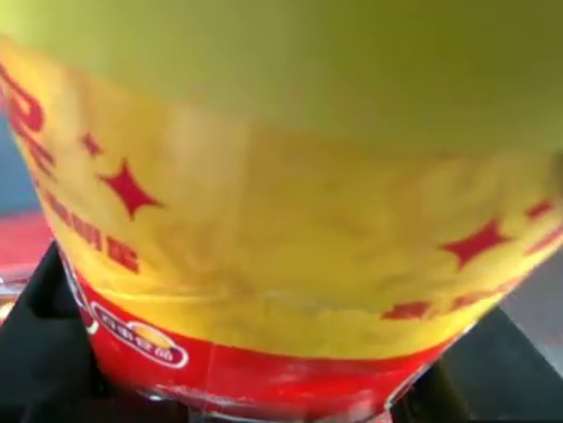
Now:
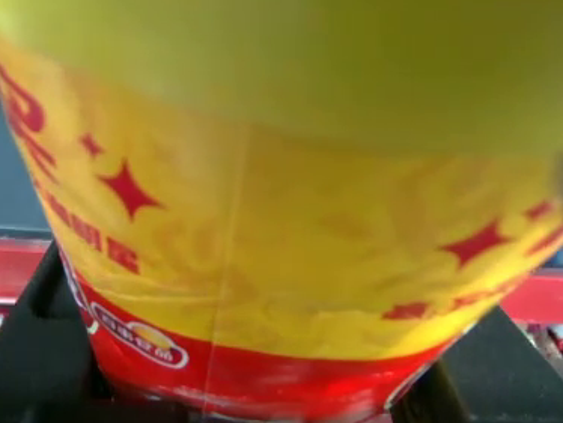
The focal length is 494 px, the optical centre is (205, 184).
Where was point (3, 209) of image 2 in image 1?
out of view
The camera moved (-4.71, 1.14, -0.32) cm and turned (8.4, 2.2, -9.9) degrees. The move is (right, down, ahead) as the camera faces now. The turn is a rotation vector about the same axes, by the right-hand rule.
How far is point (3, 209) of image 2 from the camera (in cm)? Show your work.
Same point in image 1: out of view, so can't triangulate
Depth by eye ≈ 30.6 cm
